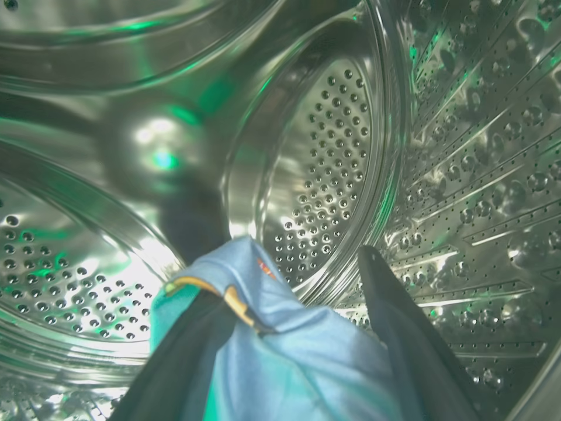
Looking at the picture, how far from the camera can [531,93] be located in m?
0.179

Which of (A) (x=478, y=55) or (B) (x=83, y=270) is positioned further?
(B) (x=83, y=270)

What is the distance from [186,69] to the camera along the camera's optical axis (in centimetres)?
25.1

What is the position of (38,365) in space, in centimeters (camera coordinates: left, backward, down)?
(25.6, -31.4, 16.4)

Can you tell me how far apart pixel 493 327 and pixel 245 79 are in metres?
0.300

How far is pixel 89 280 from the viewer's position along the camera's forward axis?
1.062 ft

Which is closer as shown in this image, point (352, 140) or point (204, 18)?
point (204, 18)

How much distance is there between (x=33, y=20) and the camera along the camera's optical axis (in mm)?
212

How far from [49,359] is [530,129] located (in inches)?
19.84

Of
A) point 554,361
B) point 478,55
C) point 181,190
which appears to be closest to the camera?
point 554,361

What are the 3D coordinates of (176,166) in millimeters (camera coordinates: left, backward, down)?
(97, -276, -42)

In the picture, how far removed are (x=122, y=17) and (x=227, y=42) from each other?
8.1 cm

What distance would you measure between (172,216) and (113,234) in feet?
0.202

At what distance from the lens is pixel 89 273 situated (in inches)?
12.62

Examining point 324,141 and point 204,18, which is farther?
point 324,141

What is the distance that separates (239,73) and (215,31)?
0.039 metres

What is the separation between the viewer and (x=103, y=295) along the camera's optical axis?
33.4 centimetres

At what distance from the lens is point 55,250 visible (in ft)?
0.991

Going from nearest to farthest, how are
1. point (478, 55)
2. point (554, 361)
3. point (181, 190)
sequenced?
point (554, 361) < point (478, 55) < point (181, 190)

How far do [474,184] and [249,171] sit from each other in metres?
0.217

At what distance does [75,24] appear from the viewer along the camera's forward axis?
0.716 feet

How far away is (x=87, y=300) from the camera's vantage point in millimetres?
331

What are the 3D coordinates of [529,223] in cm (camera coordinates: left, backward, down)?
(-18.8, -19.5, 1.0)
